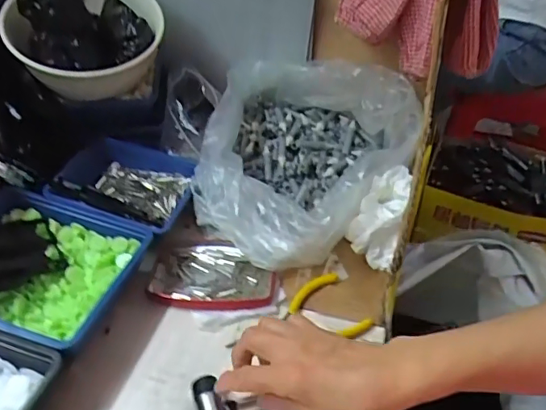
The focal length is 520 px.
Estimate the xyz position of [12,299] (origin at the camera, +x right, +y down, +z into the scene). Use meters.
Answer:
(-0.230, 0.084, 0.459)

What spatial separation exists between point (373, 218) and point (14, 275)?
0.349 meters

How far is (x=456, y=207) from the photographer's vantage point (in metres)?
1.050

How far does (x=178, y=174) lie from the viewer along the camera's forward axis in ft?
2.000

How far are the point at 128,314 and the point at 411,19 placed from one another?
15.60 inches

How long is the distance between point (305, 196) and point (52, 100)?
0.978ft

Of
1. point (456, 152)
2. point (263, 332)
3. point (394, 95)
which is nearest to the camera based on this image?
point (263, 332)

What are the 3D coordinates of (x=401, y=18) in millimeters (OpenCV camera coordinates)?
(127, -185, 516)

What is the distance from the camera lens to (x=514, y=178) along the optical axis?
1.096m

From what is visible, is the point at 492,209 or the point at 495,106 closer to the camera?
the point at 492,209

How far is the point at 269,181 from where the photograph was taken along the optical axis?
24.52 inches

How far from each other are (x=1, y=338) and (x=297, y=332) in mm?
228

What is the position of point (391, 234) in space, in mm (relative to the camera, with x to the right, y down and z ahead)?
(118, 29, 516)

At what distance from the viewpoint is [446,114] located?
115.4 cm

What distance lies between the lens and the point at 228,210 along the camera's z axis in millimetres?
516

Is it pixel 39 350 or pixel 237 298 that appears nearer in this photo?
pixel 39 350

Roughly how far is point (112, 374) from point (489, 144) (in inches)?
39.82

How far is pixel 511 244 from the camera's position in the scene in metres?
0.655

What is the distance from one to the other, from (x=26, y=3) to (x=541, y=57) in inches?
40.85

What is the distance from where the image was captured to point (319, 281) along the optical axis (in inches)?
20.07

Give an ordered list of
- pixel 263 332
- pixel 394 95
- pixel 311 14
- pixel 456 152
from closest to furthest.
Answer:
pixel 263 332 → pixel 394 95 → pixel 311 14 → pixel 456 152

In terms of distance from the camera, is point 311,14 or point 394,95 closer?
point 394,95

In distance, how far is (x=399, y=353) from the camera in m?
0.366
